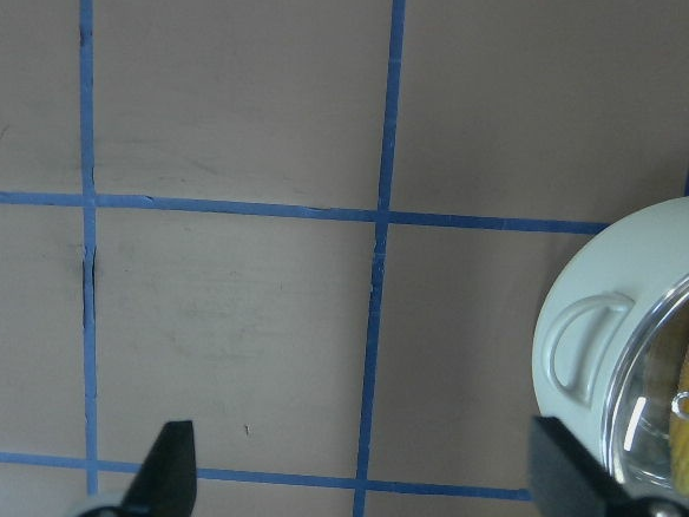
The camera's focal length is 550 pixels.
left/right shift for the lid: Right: 22.7cm.
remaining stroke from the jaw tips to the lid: 20.6cm.
